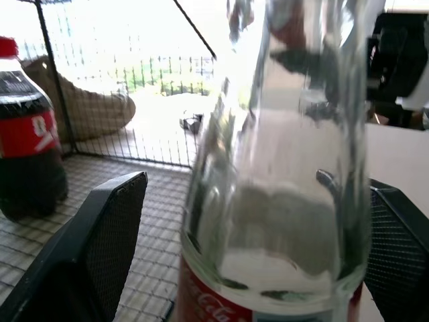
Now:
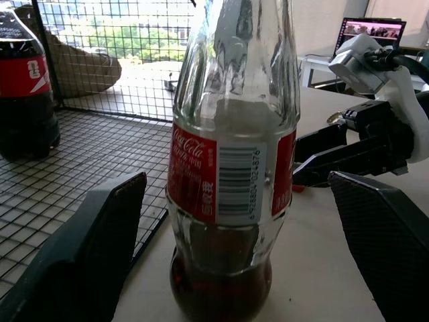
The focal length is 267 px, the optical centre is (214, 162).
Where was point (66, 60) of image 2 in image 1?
[79, 105]
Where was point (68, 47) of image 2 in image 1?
[82, 92]
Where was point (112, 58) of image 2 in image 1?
[127, 99]
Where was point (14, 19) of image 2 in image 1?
[22, 77]
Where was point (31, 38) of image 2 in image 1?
[39, 94]
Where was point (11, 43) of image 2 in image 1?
[18, 102]
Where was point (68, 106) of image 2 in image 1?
[81, 151]
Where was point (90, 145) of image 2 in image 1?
hidden
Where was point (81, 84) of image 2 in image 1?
[93, 128]
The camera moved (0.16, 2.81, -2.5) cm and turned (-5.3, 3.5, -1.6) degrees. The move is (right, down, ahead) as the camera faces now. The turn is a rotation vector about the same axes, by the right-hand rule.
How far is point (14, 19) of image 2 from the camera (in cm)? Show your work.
Same point in image 1: (22, 77)
Lens distortion: small
Corrected for the turn = (22, 77) rotated by (5.3, -3.5, 1.6) degrees = (-9, 38)
Shift in x = -9 - 14 = -23 px
Pixels from centre = -9 - 214 = -223 px
Depth = (focal length * move right - pixels from centre * move ahead) / shift = (267 * 0.16 - (-223) * (-2.5)) / (-23) = (42.72 - 557.5) / (-23) = -514.78 / (-23) = 22.4 cm
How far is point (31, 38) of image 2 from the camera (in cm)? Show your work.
Same point in image 1: (39, 94)
Lens distortion: small
Corrected for the turn = (39, 94) rotated by (5.3, -3.5, 1.6) degrees = (11, 58)
Shift in x = 11 - 31 = -20 px
Pixels from centre = 11 - 214 = -203 px
Depth = (focal length * move right - pixels from centre * move ahead) / shift = (267 * 0.16 - (-203) * (-2.5)) / (-20) = (42.72 - 507.5) / (-20) = -464.78 / (-20) = 23.2 cm
